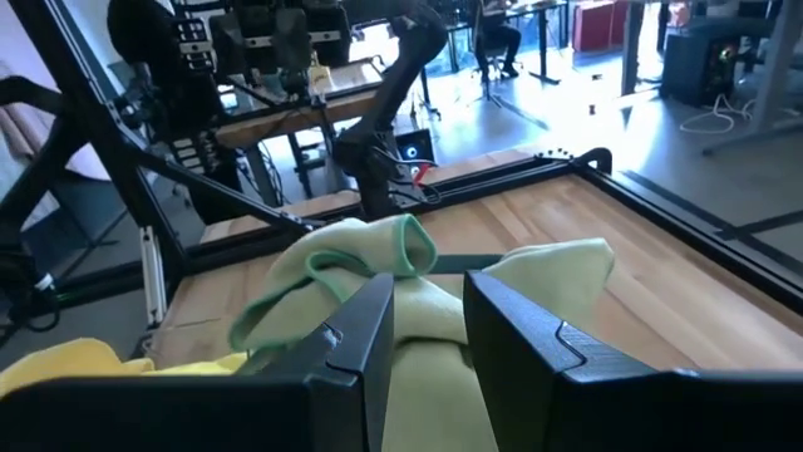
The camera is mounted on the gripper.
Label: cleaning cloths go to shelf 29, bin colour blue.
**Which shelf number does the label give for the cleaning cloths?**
Shelf 29

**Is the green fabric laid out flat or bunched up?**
Bunched up

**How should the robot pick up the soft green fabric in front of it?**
Pinch a raised fold between the gripper fingers and lift it slowly so the fabric doesn't snag.

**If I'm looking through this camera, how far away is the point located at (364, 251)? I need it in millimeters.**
232

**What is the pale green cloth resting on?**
The pale green cloth is resting on a wooden tabletop.

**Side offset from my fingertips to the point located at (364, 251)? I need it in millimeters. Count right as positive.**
-31

